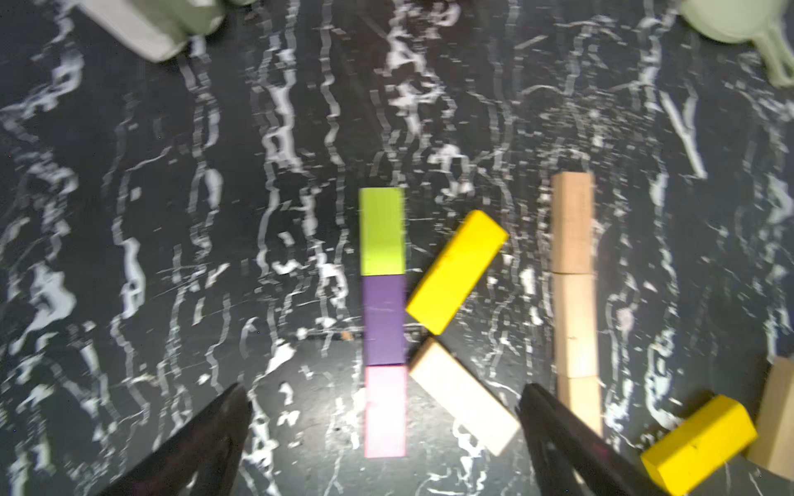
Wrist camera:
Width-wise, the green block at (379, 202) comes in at 3.1 centimeters.
